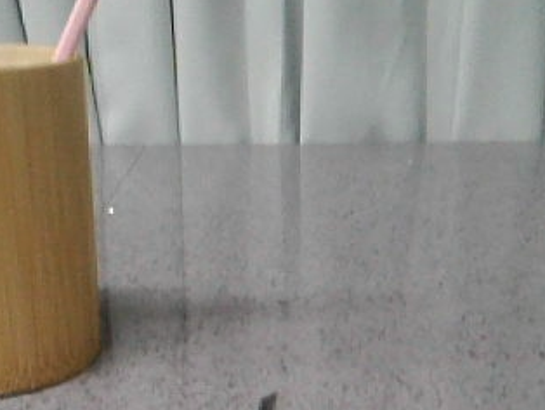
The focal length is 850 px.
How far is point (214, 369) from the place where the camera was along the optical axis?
0.365 meters

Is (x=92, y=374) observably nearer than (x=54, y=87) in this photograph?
No

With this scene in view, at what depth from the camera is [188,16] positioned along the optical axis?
74.4 cm

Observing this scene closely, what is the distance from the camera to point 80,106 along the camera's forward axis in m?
0.343

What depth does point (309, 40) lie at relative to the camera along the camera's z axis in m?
0.750

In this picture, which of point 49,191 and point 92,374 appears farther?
point 92,374

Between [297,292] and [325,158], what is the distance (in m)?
0.295

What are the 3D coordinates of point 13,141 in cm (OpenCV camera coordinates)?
(-9.6, -2.3, 31.7)

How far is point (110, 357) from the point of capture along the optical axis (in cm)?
37.5

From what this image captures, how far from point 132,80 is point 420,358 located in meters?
0.470

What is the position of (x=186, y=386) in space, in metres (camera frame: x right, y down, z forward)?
(-0.036, 0.075, 0.349)

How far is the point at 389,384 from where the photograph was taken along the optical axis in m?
0.351

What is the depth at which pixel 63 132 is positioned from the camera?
33.2 centimetres

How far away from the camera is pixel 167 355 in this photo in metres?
0.377

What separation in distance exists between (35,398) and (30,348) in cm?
2.1

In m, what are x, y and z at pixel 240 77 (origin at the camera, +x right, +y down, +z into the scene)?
(-0.029, -0.114, 0.774)

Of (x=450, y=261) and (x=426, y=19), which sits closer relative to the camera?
(x=450, y=261)

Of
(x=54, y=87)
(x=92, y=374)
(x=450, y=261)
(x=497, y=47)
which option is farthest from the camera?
(x=497, y=47)

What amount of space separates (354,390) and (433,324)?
79 millimetres

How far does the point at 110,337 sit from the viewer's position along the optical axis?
0.395 m

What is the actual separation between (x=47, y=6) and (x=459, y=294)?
0.473m

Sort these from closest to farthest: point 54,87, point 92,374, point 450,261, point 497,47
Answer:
1. point 54,87
2. point 92,374
3. point 450,261
4. point 497,47

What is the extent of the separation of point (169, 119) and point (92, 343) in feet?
1.419
